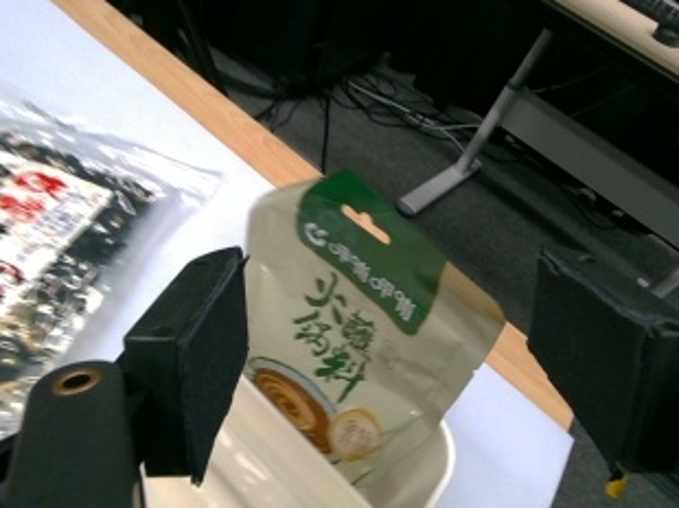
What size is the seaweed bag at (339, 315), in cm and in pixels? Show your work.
True span ≈ 12.5 cm
Edge pixels: (248, 231), (443, 411)
Span in pixels = √((443 − 248)² + (411 − 231)²) = 265 px
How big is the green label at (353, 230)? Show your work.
True span ≈ 6.9 cm
Edge pixels: (308, 190), (433, 300)
Span in pixels = √((433 − 308)² + (300 − 190)²) = 167 px
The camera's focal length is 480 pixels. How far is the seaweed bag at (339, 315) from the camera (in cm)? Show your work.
Depth = focal length × true span ÷ span in pixels = 480 × 12.5 ÷ 265 = 22.6 cm
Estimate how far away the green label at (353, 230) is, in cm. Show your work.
Depth = focal length × true span ÷ span in pixels = 480 × 6.9 ÷ 167 = 19.8 cm
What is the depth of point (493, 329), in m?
0.166
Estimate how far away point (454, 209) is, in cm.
163.1
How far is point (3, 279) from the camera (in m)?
0.268
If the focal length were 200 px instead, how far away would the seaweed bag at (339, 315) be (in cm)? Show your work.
Depth = focal length × true span ÷ span in pixels = 200 × 12.5 ÷ 265 = 9.4 cm
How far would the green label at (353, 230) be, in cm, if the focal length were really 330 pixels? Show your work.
Depth = focal length × true span ÷ span in pixels = 330 × 6.9 ÷ 167 = 13.6 cm
